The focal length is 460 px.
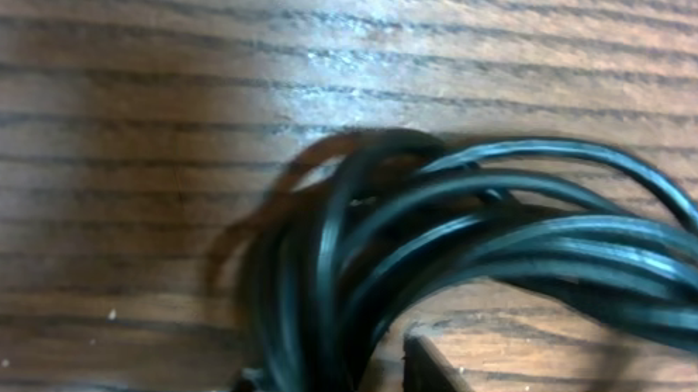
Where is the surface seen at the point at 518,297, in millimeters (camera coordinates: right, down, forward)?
(42, 25, 112)

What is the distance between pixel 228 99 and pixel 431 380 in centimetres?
6.0

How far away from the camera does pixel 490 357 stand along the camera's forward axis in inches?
4.46

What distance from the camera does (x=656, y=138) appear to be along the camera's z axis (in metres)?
0.12

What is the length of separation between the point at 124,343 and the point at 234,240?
0.094ft

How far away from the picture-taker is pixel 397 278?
0.301 ft

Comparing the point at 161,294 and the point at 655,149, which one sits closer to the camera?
the point at 161,294

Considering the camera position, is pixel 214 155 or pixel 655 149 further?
pixel 655 149

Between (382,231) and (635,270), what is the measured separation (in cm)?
5.8

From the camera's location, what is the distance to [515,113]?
102 mm

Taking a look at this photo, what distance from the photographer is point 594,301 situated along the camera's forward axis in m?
0.10

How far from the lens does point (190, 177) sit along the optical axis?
8.6 cm

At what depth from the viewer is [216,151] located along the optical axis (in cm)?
8.6

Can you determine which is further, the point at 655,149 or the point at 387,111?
the point at 655,149

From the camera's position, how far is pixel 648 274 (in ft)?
0.33

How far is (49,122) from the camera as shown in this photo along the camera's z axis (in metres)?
0.08

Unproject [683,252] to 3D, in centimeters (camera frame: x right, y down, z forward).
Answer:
(7.8, 1.3, 10.5)

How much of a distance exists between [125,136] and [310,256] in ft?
0.13

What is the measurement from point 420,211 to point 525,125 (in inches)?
1.31

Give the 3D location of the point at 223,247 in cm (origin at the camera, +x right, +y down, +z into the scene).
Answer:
(-2.5, 1.0, 9.0)

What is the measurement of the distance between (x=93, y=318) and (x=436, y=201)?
7.0cm
